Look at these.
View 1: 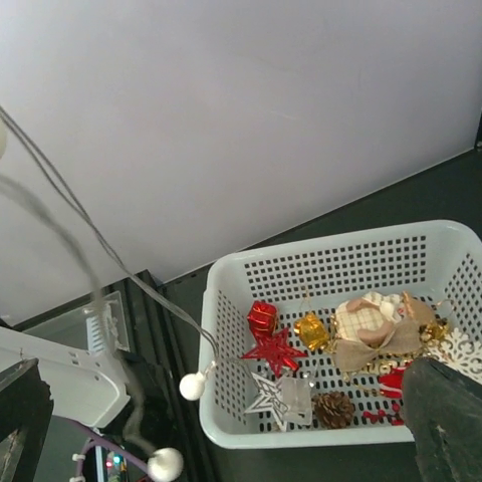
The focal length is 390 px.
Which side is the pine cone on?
Right.
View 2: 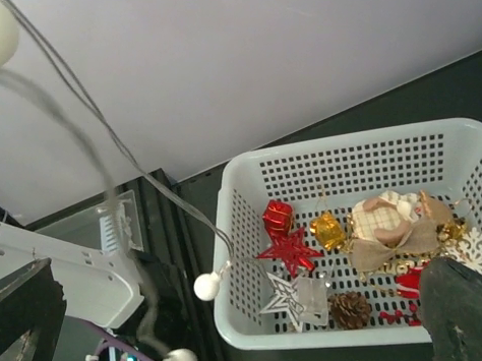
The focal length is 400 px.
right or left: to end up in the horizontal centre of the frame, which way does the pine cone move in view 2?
Left.
